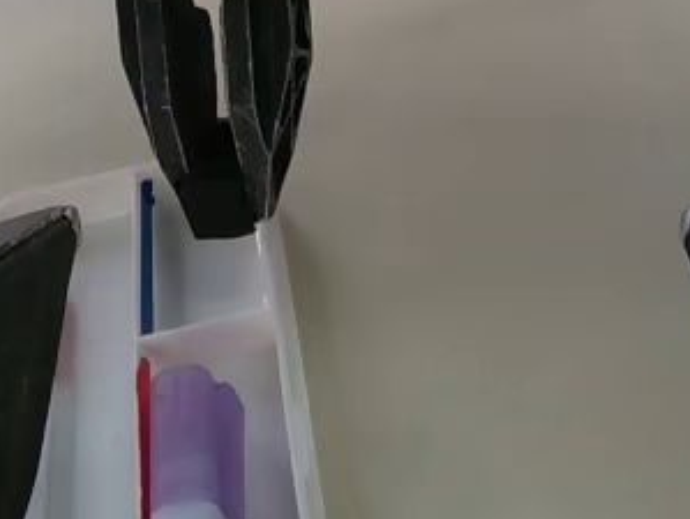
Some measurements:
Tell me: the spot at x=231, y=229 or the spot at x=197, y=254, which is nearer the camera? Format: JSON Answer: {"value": "spot at x=231, y=229"}
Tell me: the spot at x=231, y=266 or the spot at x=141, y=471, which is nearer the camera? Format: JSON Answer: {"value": "spot at x=141, y=471"}
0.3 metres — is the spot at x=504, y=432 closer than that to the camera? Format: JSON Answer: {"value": true}
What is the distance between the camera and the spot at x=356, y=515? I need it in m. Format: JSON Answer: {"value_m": 0.208}
